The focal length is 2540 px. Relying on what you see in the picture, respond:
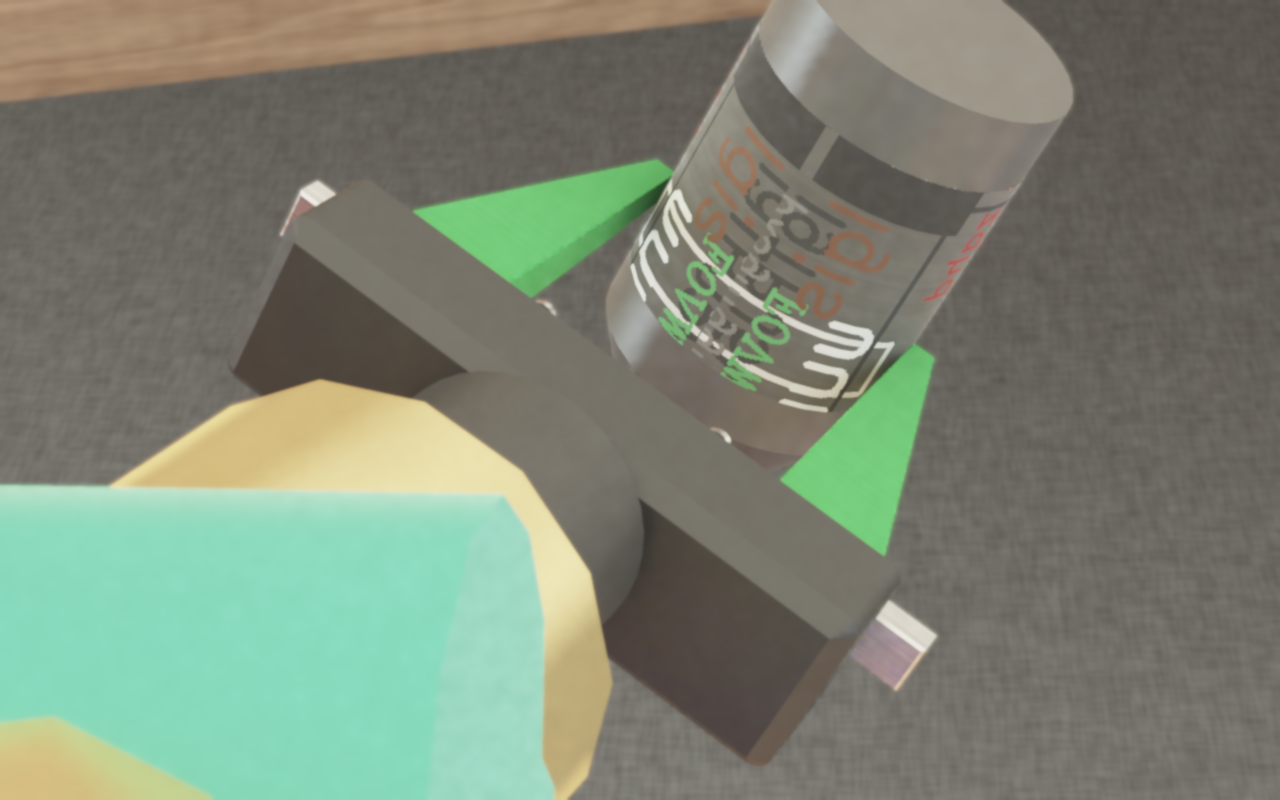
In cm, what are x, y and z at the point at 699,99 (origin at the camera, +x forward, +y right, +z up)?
(304.0, 7.1, 36.0)

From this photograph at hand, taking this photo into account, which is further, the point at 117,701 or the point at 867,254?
the point at 867,254

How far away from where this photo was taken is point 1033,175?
285.4 centimetres

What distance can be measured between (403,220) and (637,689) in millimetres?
1819

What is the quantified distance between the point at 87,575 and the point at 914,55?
0.680 ft

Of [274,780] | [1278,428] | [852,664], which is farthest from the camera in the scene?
[1278,428]

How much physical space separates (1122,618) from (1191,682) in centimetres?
9.8

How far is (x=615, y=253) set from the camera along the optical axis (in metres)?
2.767

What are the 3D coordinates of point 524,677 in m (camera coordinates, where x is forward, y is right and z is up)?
(0.299, -0.014, -0.033)

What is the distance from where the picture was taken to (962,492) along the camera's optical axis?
7.839 ft

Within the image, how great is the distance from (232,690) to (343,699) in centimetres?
1.1

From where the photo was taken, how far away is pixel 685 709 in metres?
0.381

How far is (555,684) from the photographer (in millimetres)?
318

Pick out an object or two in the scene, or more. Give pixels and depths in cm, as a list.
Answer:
- bottle [830, 208]: 43.0 cm

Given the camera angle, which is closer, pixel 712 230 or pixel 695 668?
pixel 695 668

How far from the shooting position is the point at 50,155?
3013 millimetres

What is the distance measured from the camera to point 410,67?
123.86 inches

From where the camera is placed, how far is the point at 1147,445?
2.433m
